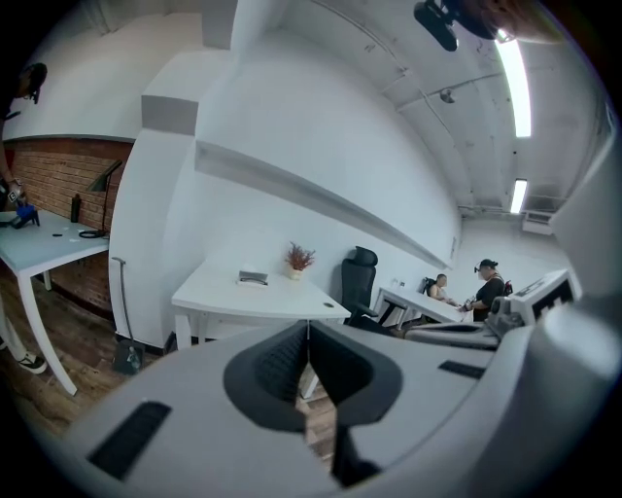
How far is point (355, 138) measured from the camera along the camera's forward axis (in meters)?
1.105

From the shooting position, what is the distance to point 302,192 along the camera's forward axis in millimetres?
1132

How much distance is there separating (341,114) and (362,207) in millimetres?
869

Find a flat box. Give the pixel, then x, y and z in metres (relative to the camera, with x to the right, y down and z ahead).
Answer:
[254, 278], at (-0.303, 0.161, 0.750)

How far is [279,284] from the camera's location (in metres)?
0.896

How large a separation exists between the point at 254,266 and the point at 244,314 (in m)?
0.592

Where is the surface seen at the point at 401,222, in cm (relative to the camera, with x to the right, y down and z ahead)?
(107.4, -31.3, 155.3)

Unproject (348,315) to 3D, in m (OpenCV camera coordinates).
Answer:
(0.202, 0.357, 0.730)

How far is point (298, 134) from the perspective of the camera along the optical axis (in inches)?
34.84

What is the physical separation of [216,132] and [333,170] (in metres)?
0.853

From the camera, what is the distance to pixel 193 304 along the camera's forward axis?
411 mm

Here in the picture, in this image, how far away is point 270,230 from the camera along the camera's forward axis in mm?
1068

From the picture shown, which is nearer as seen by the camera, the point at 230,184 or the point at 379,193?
the point at 230,184

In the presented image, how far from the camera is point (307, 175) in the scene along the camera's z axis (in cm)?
96.4

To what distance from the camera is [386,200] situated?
1377mm

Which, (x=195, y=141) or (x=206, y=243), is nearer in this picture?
(x=195, y=141)

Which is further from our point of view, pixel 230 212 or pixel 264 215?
pixel 264 215

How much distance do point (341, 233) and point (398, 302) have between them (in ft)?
2.852
